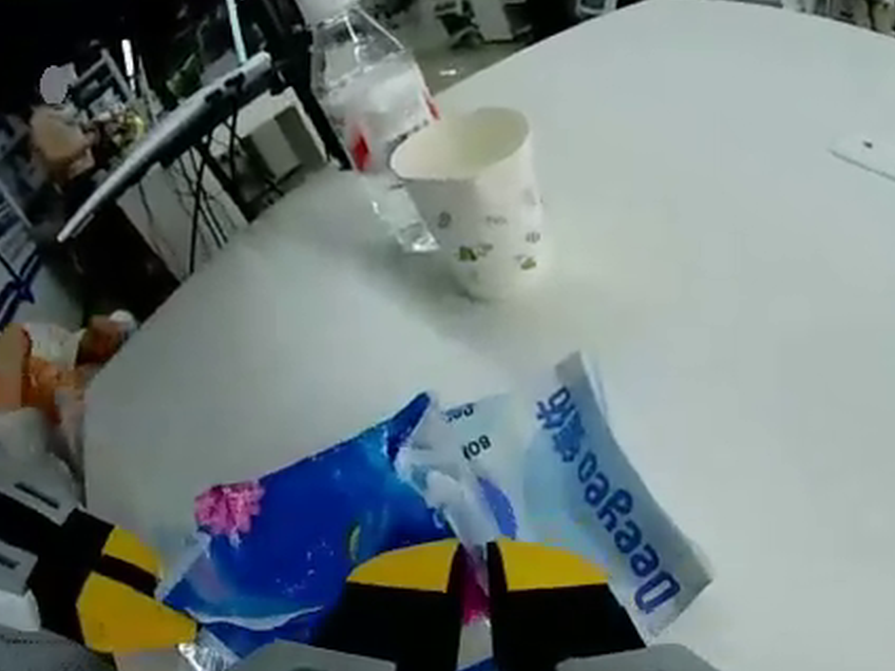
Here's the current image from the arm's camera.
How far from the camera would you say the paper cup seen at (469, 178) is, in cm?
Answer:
16.6
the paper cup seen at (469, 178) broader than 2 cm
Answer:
Yes.
